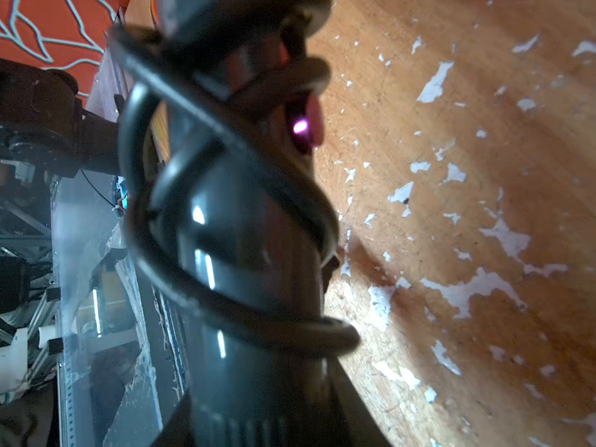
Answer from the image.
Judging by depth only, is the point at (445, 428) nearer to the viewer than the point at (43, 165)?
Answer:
Yes.
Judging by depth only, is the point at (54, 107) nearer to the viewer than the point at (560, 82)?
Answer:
No.
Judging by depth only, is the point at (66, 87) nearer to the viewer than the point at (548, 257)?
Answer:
No.
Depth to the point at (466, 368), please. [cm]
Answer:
Approximately 12.2 cm.
